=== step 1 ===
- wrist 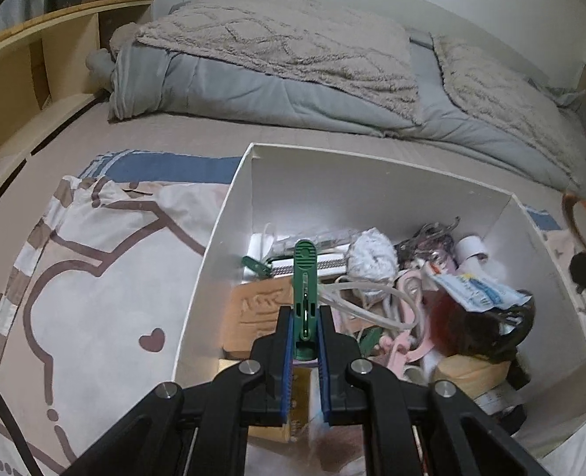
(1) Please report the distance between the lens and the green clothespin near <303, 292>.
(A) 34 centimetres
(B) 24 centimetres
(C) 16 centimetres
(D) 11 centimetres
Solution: D
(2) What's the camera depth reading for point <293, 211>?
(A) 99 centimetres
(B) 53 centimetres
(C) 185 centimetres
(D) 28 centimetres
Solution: D
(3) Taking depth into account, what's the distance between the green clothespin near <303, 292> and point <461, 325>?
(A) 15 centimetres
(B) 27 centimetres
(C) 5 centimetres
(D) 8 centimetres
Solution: A
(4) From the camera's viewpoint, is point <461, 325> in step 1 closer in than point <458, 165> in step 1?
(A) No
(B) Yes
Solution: B
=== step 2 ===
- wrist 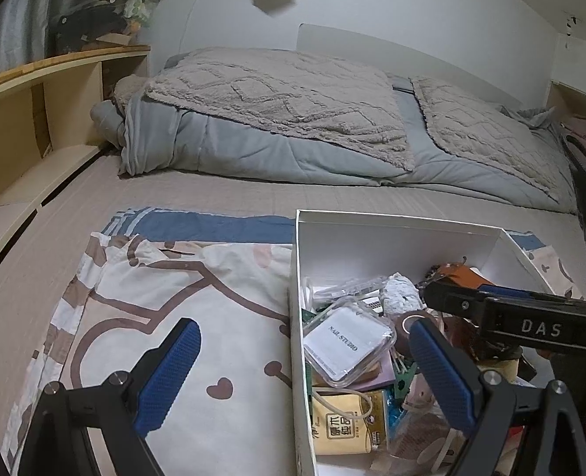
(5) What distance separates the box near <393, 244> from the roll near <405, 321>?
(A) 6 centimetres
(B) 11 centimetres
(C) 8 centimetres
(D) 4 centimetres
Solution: B
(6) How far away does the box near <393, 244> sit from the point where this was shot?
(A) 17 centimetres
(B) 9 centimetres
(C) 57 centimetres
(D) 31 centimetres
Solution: D
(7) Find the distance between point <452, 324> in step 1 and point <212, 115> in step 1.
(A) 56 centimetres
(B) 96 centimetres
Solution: A
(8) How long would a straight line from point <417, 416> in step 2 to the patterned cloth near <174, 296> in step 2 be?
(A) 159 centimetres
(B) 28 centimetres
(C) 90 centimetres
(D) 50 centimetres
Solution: B
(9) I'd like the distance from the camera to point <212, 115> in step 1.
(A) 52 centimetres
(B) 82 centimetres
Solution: A
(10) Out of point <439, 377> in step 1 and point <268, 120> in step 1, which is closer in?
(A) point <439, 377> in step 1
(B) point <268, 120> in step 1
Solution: A
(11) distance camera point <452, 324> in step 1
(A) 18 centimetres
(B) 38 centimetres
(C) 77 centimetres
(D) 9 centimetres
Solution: A
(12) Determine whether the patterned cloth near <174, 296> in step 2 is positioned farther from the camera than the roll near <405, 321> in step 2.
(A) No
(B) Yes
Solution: B
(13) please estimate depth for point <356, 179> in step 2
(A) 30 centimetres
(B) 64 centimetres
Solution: B
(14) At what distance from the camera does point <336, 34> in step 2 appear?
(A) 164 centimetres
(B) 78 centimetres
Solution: B
